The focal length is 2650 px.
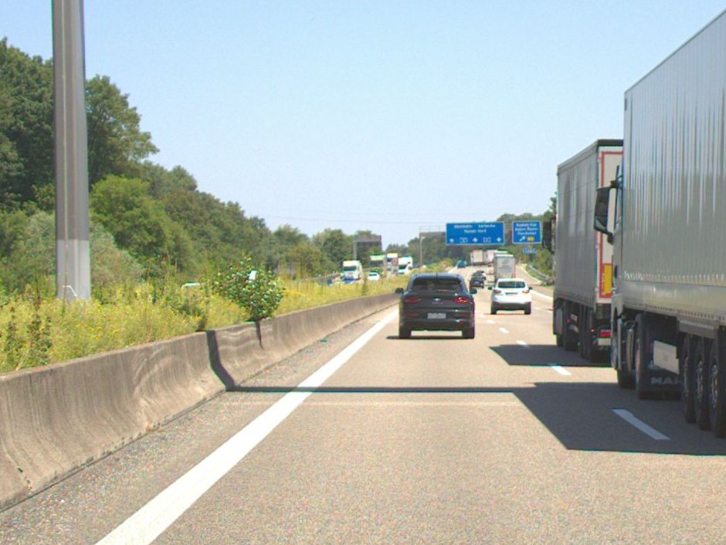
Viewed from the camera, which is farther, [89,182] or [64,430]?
[89,182]

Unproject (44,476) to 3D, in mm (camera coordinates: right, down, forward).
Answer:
(-2170, 1380, 18116)

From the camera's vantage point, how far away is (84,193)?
35.1 m

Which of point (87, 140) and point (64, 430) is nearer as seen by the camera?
point (64, 430)

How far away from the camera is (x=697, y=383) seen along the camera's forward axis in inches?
1264

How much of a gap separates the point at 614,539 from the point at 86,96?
20735 millimetres

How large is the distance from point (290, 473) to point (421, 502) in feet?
8.41

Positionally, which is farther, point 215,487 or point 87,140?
point 87,140

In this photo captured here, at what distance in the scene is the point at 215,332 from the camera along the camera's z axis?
33.7 m

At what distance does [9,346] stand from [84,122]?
576 inches

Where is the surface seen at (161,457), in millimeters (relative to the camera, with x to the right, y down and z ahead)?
(-1688, 1531, 22187)

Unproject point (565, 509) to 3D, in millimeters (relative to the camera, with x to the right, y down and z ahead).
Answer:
(1344, 1559, 17517)

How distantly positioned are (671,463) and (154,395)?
661cm

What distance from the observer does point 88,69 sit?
35141mm

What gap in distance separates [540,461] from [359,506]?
464 centimetres

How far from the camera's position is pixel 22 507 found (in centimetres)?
1701

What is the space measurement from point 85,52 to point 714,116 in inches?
424

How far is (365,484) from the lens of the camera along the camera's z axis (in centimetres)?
1958

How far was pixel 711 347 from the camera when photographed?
28076 mm

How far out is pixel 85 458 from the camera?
20.2 metres

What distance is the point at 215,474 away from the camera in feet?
66.2
